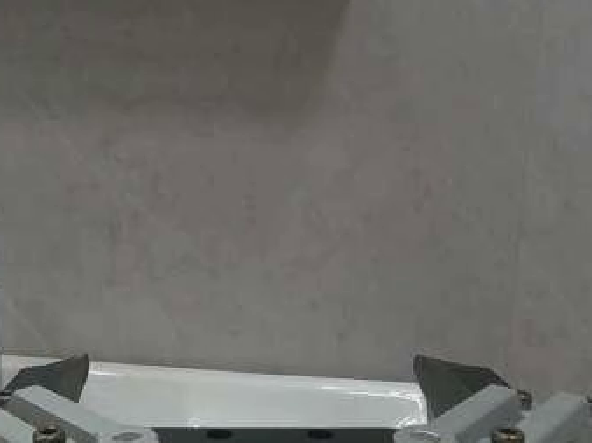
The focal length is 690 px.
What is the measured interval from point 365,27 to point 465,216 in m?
0.196

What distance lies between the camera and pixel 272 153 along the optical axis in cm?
63.4

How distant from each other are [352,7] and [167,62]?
174 millimetres

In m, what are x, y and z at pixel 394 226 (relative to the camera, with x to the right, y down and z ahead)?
(0.090, 0.004, 0.651)

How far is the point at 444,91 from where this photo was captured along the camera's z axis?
0.630 m

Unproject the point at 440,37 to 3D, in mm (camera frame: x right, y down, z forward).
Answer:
(127, -164, 622)

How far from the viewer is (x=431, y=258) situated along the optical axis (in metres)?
0.657

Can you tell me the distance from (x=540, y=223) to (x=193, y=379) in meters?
0.353

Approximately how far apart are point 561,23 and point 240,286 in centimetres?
37.2

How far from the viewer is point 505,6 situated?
61.8 cm

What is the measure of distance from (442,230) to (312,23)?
22.5cm

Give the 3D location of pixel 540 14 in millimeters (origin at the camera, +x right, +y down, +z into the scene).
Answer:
(213, -182, 621)

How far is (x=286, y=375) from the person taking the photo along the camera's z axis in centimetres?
66.4

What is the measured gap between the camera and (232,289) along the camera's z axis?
65.5 cm

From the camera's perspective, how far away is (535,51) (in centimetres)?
62.6

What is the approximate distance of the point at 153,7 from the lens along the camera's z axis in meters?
0.606

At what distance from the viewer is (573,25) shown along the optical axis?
623mm

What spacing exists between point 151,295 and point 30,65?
0.246m
